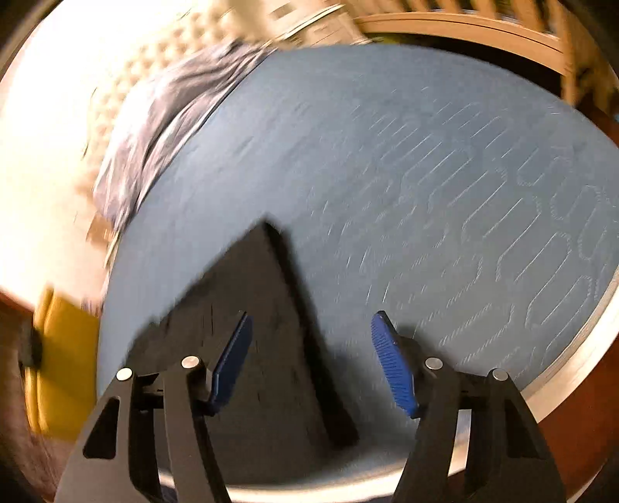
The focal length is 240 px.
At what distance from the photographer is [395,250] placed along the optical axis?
0.560 ft

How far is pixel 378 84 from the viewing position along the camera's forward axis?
0.269m

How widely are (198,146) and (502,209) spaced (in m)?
0.957

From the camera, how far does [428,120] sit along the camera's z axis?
0.195 meters

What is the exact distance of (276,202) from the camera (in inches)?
11.18

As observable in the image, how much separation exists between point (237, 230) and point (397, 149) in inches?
8.81

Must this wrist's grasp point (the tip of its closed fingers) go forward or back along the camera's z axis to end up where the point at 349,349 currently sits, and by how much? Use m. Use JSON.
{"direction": "forward", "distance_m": 0.032}

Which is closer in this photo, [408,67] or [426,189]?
[426,189]

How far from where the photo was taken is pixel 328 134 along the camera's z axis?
28.1cm

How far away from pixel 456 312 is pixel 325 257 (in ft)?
0.381

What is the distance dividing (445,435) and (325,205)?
0.703 ft

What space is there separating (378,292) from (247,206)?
0.764ft

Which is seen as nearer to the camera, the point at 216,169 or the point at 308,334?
the point at 308,334

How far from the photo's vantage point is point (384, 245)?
0.178 metres

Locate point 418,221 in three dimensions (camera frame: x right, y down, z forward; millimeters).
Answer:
(81, -29, 168)

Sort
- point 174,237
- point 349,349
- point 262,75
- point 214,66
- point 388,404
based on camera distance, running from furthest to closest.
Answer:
1. point 214,66
2. point 262,75
3. point 174,237
4. point 349,349
5. point 388,404

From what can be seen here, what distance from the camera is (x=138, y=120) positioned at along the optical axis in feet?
2.977

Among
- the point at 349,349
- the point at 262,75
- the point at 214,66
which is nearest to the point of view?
the point at 349,349

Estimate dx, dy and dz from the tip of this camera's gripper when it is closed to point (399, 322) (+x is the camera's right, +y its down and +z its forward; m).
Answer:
(0.058, 0.005, 0.020)

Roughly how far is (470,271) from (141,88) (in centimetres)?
165.6

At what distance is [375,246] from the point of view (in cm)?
18.2

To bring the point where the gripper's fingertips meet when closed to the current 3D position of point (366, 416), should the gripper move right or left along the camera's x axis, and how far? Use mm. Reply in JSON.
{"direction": "right", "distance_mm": 35}

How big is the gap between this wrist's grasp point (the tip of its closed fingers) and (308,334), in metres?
0.058

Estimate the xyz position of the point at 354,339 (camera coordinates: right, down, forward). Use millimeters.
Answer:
(31, 56, 162)

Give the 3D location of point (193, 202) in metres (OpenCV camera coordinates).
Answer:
(-0.269, -0.132, 0.492)

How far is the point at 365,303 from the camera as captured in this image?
0.169 m

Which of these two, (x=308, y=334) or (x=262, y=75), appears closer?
(x=308, y=334)
